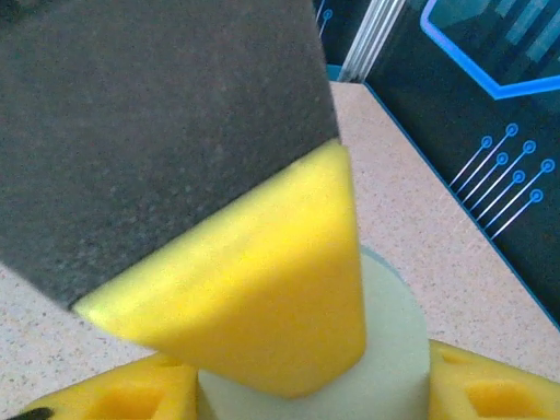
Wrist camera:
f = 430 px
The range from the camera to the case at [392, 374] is 7.6 cm.
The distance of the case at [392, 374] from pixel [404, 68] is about 78.3 cm.
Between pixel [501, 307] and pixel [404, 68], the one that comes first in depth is pixel [501, 307].
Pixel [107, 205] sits 4.9 cm from the camera.
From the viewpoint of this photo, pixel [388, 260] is 51.1 cm away.
